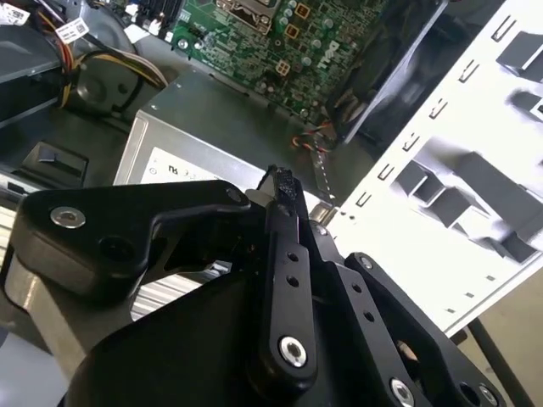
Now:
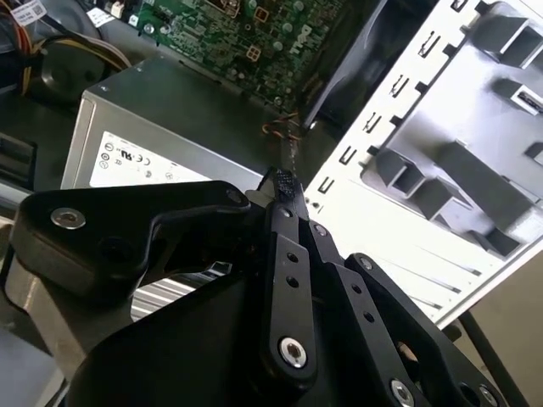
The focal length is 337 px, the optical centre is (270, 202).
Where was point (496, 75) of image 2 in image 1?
[516, 89]
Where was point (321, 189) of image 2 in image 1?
[358, 203]
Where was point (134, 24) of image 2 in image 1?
[169, 40]
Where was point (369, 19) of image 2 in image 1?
[411, 47]
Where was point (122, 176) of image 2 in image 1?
hidden
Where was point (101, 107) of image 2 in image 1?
[152, 125]
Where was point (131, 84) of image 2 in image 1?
[175, 101]
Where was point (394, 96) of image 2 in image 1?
[432, 118]
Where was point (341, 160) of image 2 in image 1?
[379, 176]
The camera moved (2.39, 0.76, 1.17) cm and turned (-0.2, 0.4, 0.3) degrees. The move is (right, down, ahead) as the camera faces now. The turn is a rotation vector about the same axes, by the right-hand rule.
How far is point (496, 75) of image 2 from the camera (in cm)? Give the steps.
Same point in image 1: (516, 89)
Lens distortion: small
Corrected for the turn = (516, 89) rotated by (0.2, -0.4, -0.3) degrees = (512, 87)
Disparity in x = 512 - 496 = 16 px
Pixels from centre = 512 - 270 = 242 px
Depth = (focal length * move right - pixels from centre * move ahead) / disparity = (337 * 2.39 - 242 * 1.17) / 16 = (805.43 - 283.14) / 16 = 522.29 / 16 = 32.6 cm
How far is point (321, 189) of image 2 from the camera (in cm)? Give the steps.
Same point in image 1: (358, 203)
Lens distortion: small
Corrected for the turn = (358, 203) rotated by (0.2, -0.4, -0.3) degrees = (355, 201)
Disparity in x = 355 - 321 = 34 px
Pixels from centre = 355 - 270 = 85 px
Depth = (focal length * move right - pixels from centre * move ahead) / disparity = (337 * 2.39 - 85 * 1.17) / 34 = (805.43 - 99.45) / 34 = 705.98 / 34 = 20.8 cm
